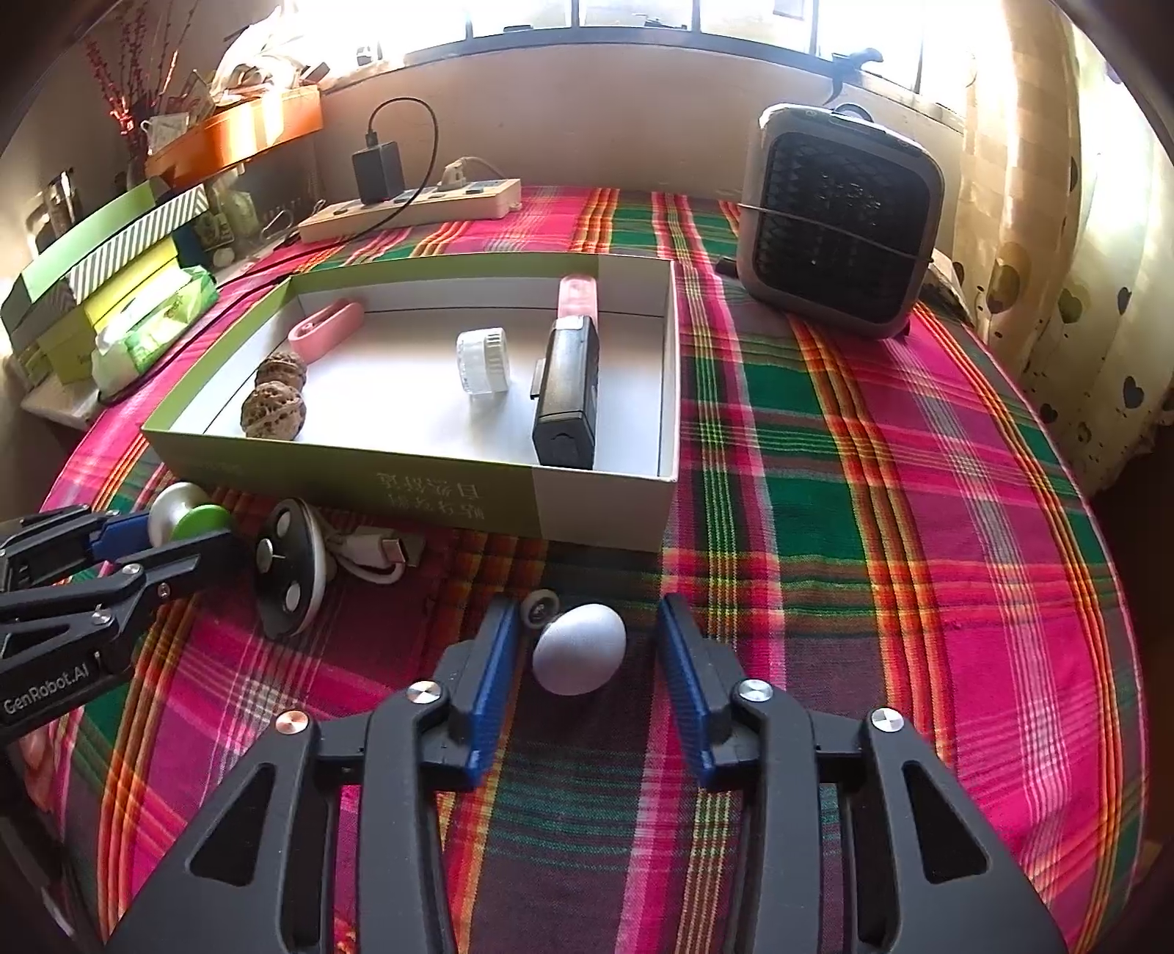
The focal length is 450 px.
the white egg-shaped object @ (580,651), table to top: 2.2 cm
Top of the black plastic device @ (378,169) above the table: 8.9 cm
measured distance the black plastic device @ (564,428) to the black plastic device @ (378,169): 42.7 cm
